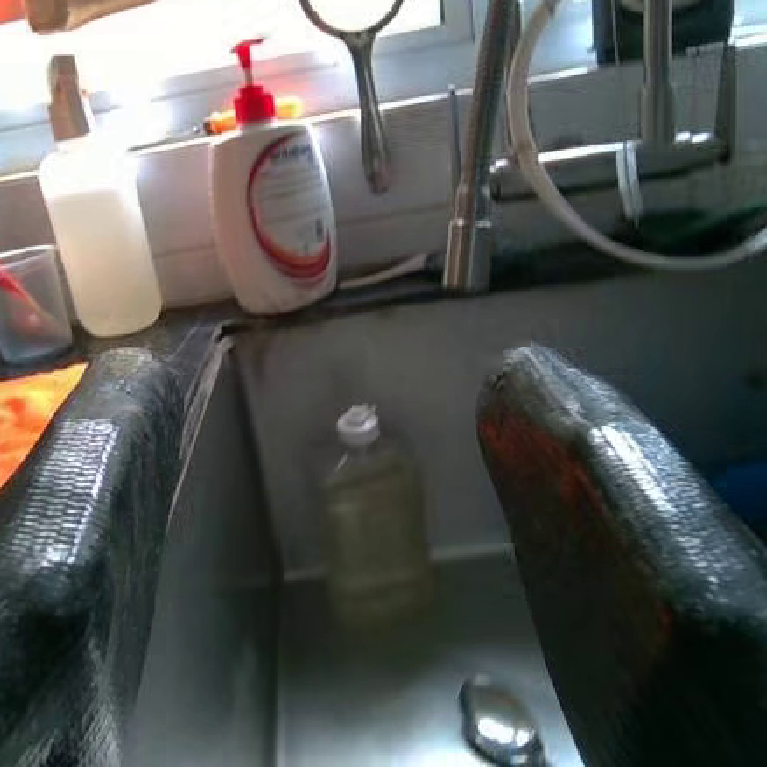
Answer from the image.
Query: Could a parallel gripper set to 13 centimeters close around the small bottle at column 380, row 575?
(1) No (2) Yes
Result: 2
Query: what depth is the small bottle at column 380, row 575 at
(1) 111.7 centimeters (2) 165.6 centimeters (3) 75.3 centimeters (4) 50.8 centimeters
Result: 4
